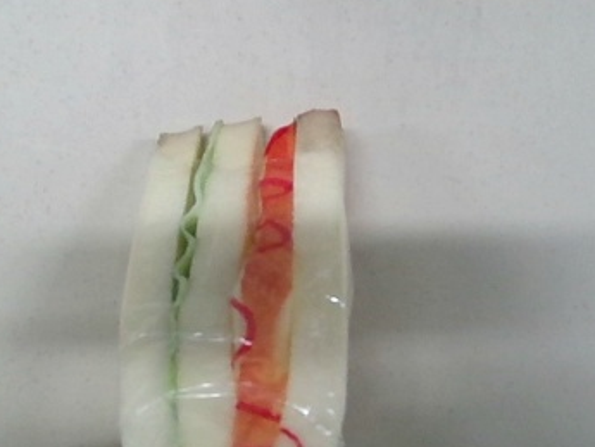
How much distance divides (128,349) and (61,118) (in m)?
0.08

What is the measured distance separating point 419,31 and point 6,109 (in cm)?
11.5

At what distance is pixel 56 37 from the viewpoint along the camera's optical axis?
17.9 centimetres

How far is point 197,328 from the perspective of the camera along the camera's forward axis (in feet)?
0.41

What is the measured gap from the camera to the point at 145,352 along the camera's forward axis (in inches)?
4.90

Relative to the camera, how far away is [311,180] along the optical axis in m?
0.15

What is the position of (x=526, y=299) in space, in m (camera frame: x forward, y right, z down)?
(0.202, 0.069, 0.023)

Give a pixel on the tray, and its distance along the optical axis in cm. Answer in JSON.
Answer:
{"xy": [590, 194], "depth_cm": 20.1}

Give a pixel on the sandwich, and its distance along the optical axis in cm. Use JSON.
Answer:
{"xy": [237, 368], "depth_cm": 12.3}

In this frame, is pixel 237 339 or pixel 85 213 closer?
pixel 237 339

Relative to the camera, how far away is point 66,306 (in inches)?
7.37

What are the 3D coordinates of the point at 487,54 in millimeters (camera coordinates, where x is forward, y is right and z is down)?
(193, 53, -47)

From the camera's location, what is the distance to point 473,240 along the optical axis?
198 millimetres

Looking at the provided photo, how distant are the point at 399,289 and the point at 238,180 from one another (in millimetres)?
70

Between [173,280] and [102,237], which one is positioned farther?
[102,237]

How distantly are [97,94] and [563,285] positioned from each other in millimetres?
146

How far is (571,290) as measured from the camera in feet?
0.67

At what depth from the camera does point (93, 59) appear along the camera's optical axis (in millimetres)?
181

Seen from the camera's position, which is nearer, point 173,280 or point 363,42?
point 173,280
